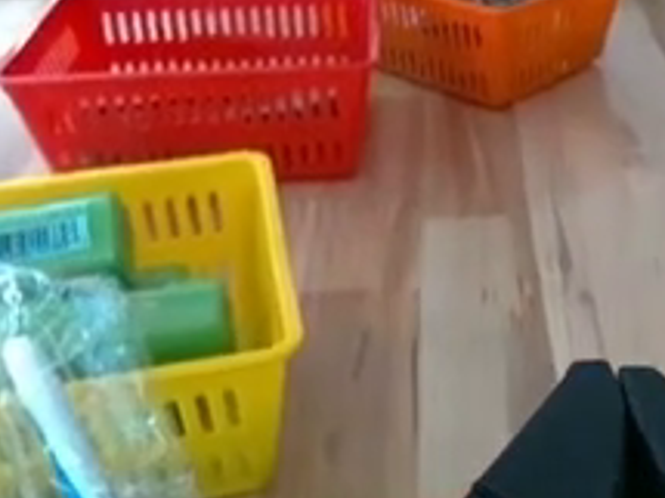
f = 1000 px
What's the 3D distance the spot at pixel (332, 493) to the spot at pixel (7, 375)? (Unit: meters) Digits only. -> 0.12
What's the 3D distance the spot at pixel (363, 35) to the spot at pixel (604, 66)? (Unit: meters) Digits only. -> 0.14
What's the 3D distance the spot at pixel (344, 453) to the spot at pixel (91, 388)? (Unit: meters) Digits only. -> 0.11
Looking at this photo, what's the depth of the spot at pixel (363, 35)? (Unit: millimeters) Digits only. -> 509
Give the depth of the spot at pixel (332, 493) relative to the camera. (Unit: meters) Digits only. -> 0.30
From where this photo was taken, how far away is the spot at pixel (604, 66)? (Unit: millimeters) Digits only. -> 546
